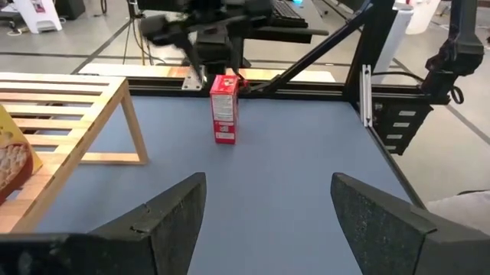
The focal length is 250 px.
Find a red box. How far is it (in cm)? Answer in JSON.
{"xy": [223, 92], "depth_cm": 43.3}
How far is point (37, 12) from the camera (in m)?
3.038
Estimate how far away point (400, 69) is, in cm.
274.4
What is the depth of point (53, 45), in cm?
291.1
